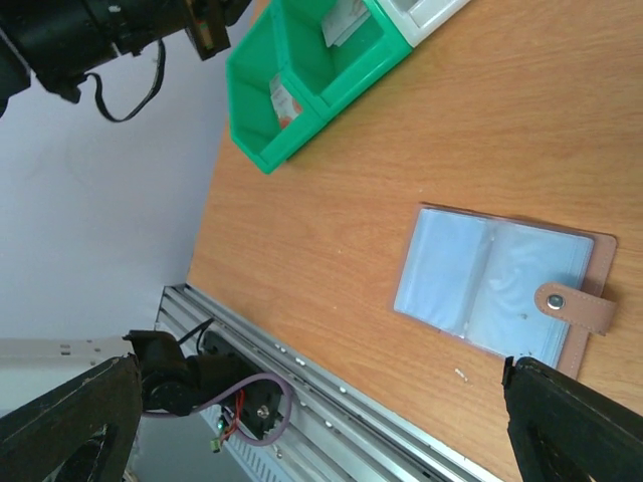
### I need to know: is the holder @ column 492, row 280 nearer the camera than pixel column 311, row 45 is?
yep

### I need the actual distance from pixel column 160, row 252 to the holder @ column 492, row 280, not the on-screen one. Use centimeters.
About 62.9cm, straight-line.

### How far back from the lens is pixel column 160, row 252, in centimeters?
Roughly 75.3cm.

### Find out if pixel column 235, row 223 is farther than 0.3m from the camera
yep

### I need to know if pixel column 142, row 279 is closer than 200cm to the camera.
yep

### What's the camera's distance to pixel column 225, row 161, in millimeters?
683mm or so.

